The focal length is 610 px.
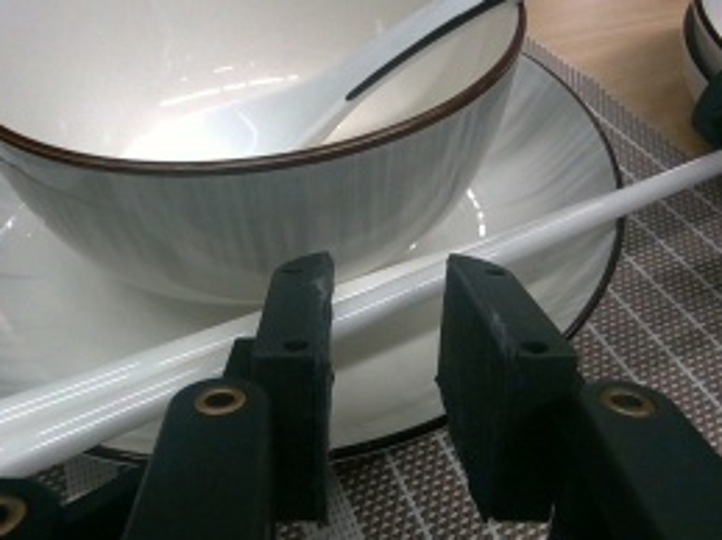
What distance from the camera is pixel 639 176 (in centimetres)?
20.1

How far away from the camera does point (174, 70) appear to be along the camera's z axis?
16.3cm

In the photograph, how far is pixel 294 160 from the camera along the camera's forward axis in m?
0.088

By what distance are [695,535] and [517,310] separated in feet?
0.113

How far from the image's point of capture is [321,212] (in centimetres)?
9.8

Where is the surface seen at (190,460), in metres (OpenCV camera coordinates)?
(-0.017, 0.019, 0.058)

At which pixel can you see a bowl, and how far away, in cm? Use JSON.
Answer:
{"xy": [196, 212], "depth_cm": 9.2}

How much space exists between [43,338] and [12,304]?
1.4 centimetres

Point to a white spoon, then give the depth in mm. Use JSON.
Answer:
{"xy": [397, 48], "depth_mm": 130}

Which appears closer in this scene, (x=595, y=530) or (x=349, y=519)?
(x=595, y=530)

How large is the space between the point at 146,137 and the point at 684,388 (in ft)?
0.485

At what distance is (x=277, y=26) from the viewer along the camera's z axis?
0.170m

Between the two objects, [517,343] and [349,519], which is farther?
[349,519]

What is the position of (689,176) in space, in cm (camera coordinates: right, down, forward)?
(7.7, -2.2, 14.6)

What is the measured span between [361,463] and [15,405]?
7.3 centimetres

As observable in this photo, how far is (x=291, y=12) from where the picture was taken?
16.9 cm

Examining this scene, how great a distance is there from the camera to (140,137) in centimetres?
15.6

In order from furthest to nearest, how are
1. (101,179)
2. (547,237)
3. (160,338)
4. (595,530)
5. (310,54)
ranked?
1. (310,54)
2. (160,338)
3. (547,237)
4. (101,179)
5. (595,530)

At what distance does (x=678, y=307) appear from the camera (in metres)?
0.164
